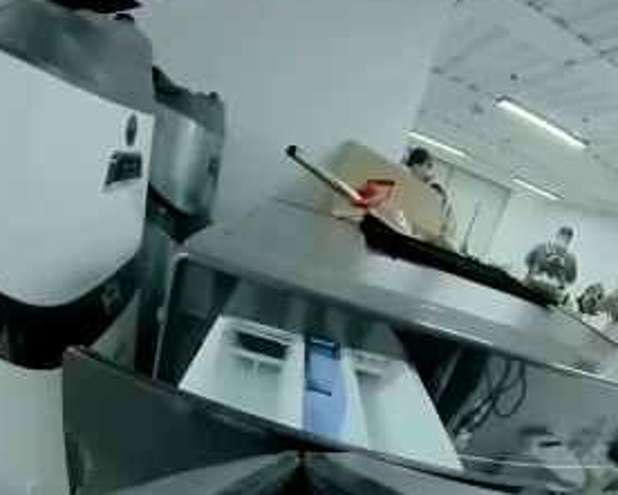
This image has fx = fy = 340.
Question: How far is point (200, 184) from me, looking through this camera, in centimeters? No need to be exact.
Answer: About 112 centimeters.

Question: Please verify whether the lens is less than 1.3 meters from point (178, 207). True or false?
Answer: True.

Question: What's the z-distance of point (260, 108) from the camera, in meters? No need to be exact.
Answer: About 1.49 meters.

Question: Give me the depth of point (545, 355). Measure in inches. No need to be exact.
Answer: About 9 inches.

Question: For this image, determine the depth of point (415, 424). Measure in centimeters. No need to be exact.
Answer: About 19 centimeters.

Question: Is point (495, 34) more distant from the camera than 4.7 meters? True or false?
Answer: False.

